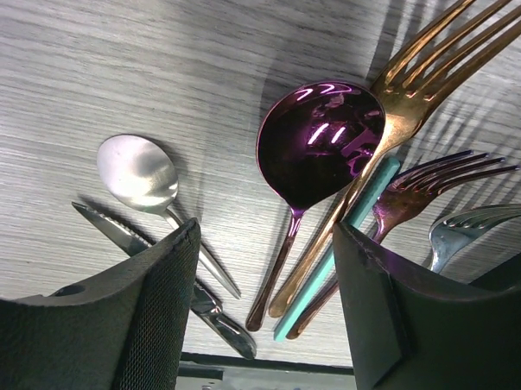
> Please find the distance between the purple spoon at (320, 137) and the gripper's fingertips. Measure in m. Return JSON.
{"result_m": 0.057}
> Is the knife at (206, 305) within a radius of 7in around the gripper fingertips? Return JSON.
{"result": true}
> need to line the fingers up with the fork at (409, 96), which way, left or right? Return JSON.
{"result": "right"}
